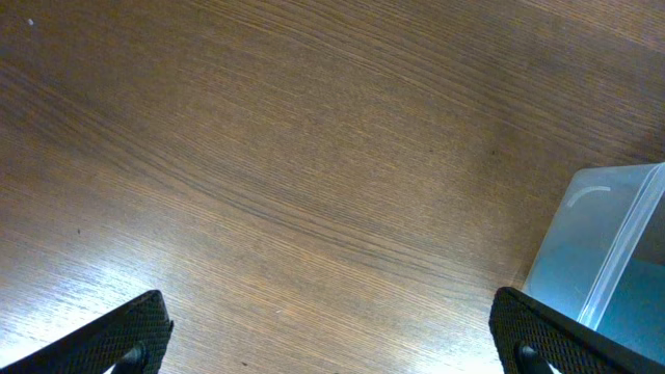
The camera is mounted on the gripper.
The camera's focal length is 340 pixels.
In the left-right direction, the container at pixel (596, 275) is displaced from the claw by 6.5 inches right.
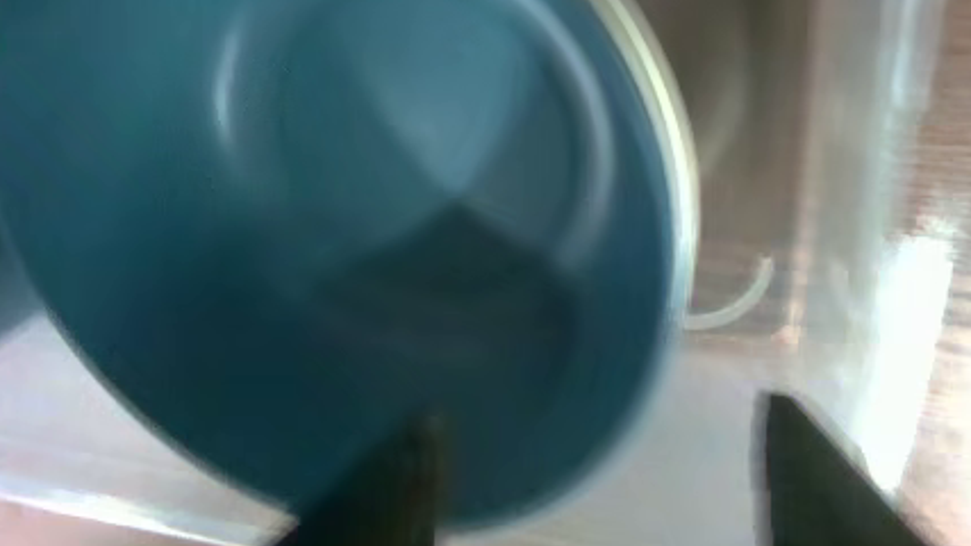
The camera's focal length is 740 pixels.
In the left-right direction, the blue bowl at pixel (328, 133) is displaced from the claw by 3.0 inches left.
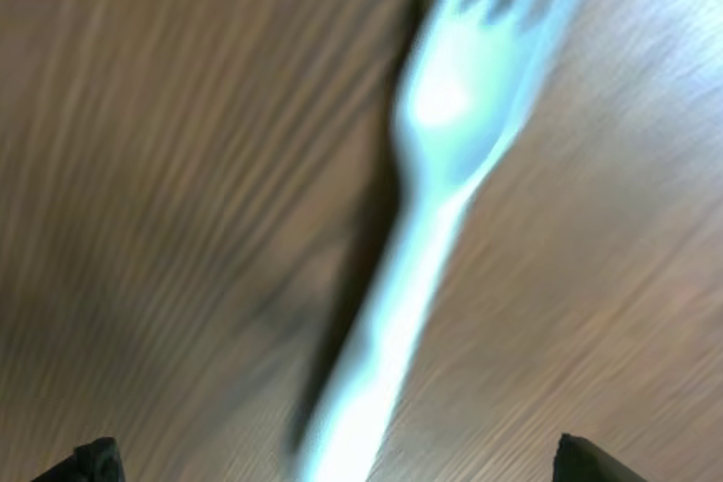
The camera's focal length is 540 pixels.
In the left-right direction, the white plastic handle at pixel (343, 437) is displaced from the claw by 0.2 inches right.
